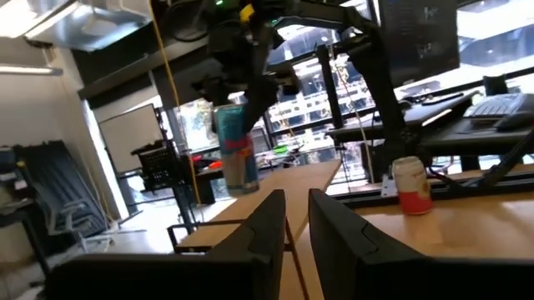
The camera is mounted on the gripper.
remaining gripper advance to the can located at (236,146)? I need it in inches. 10.6 inches
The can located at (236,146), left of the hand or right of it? left
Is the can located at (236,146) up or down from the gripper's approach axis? down
